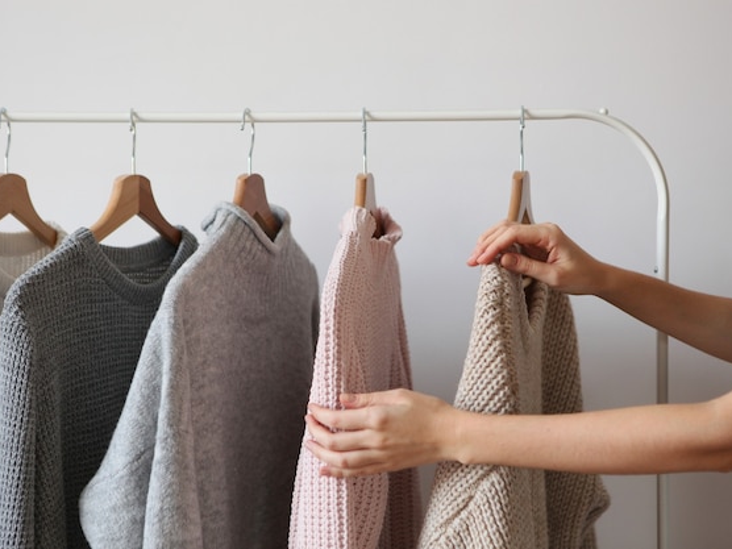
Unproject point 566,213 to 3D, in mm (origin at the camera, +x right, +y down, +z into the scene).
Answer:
(345, -104, 1398)

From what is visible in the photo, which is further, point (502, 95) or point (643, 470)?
point (502, 95)

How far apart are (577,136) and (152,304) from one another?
2.53 ft

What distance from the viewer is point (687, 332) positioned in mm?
1094

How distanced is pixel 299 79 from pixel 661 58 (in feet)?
2.03

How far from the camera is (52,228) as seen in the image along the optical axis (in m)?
1.21

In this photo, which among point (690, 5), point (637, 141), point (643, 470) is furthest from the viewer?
point (690, 5)

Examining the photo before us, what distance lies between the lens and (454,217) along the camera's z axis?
142 centimetres

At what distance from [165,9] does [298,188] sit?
1.30 ft

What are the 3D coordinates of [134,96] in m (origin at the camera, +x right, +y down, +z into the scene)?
(-0.41, -0.32, 1.48)

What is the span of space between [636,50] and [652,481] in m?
0.74

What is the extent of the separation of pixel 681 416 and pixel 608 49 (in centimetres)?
81

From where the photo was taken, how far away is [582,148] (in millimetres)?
1393

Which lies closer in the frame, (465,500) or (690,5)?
(465,500)

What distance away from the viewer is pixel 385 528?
3.39 feet

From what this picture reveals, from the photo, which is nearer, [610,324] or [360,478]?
[360,478]

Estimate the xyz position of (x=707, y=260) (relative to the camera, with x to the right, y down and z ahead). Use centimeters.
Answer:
(58, -2, 139)

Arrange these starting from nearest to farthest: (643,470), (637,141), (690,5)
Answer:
1. (643,470)
2. (637,141)
3. (690,5)

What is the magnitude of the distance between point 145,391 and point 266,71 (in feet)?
2.47

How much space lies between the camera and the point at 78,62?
4.87 ft

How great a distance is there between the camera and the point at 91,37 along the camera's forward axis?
1.48m

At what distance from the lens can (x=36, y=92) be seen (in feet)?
4.91

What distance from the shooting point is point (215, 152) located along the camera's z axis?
1.48m
